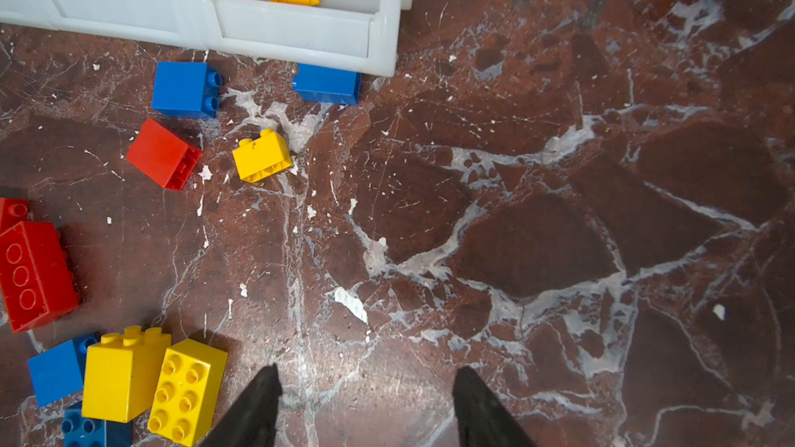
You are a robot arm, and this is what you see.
Prompt: Is more or less of the small blue plastic brick at [187, 83] found on the photo's left half than on its right half?
Response: more

Prompt: If the robot shifts sideways to the camera's left, does it go toward or away from the small blue plastic brick at [187, 83]?
Response: toward

Prompt: Calling sorted(objects, key=lambda o: o.y) on pixel coordinates with y pointing down, which is last, the small blue plastic brick at [187, 83] or the adjacent small yellow plastic brick at [194, 365]?
Response: the adjacent small yellow plastic brick

